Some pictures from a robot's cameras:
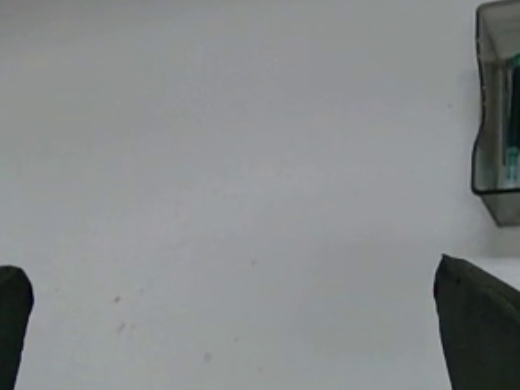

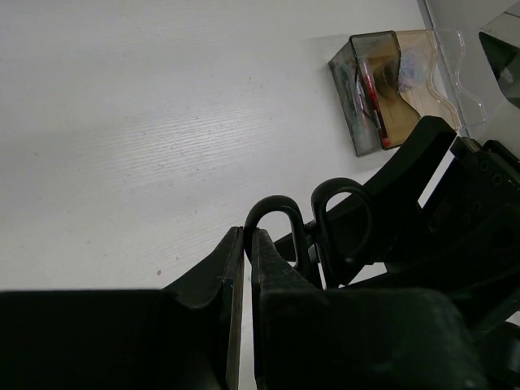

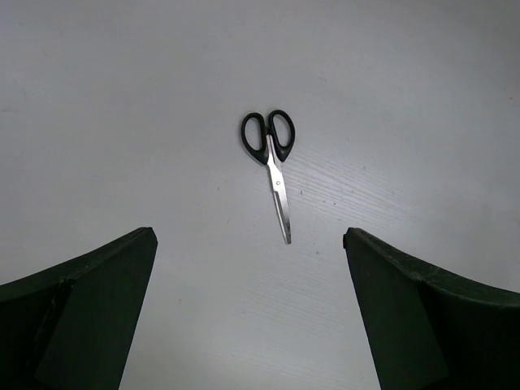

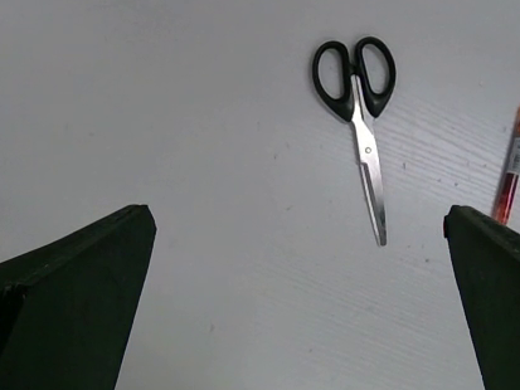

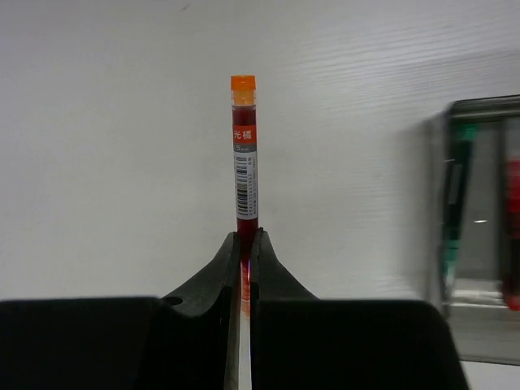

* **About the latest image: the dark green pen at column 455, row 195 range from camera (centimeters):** 23.9
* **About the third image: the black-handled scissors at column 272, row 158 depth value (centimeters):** 37.0
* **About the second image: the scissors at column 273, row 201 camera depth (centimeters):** 14.0
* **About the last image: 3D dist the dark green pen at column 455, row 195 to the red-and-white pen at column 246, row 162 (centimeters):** 19.0
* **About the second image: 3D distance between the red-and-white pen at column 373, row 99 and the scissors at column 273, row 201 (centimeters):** 41.1
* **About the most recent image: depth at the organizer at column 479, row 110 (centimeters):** 22.6
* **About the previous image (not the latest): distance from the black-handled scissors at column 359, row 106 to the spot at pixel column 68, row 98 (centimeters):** 20.8
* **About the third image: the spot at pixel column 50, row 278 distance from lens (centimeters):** 8.5
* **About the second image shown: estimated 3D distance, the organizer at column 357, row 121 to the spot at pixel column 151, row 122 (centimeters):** 29.5
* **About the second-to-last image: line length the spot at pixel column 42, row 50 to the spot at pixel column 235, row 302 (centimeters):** 22.4
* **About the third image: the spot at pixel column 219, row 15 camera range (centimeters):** 38.0
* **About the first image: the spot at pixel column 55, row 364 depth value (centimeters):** 61.1
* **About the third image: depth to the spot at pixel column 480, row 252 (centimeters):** 41.5
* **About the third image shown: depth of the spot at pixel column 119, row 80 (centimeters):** 35.0
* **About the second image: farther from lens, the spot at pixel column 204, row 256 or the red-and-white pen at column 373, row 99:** red-and-white pen at column 373, row 99
